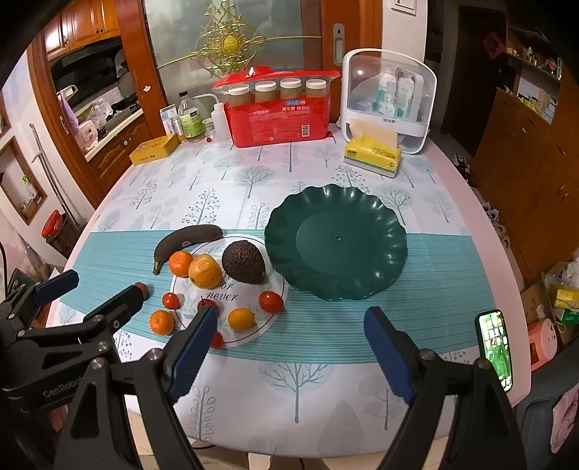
Query: camera to the spot at pixel (395,301) distance pls
Reply in plain English.
Result: From the viewpoint of this photo, the spot at pixel (395,301) is 303 mm away.
Query: Which is closer: the spot at pixel (373,174), the spot at pixel (266,387)? Reply in plain English.
Result: Comparing the spot at pixel (373,174) with the spot at pixel (266,387), the nearer to the camera is the spot at pixel (266,387).
Query: Camera distance of the spot at pixel (123,194)? Reply in plain English.
Result: The spot at pixel (123,194) appears at a camera distance of 534 mm.
Query: Would you say the spot at pixel (473,294) lies more than 210 mm from where the camera is? Yes or no?
Result: yes
Query: Is the spot at pixel (122,351) more remote from the camera than the spot at pixel (427,113)? Yes or no?
Result: no
